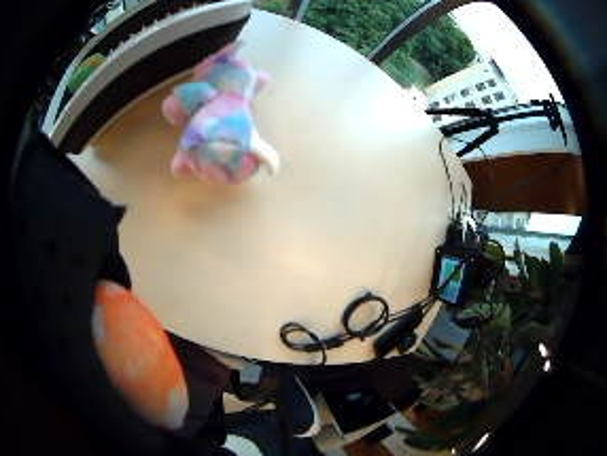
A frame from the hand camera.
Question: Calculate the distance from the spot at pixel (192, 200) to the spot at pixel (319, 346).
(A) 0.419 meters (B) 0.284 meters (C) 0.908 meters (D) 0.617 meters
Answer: B

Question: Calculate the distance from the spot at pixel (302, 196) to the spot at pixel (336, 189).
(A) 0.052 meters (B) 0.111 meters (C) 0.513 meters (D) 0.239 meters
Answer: A

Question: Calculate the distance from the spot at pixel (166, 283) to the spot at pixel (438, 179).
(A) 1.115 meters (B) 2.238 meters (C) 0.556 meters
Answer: C

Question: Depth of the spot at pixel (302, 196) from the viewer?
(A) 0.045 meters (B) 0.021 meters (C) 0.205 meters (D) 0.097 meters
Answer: C

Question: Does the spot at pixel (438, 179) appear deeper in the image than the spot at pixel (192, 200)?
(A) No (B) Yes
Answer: B

